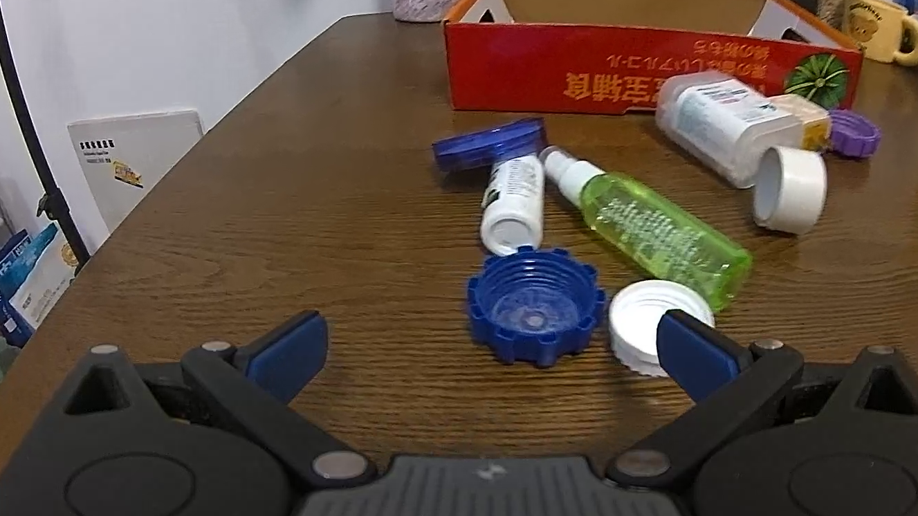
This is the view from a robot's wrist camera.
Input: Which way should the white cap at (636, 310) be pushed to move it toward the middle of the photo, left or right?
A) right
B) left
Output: B
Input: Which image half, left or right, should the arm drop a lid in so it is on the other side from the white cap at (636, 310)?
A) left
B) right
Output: A
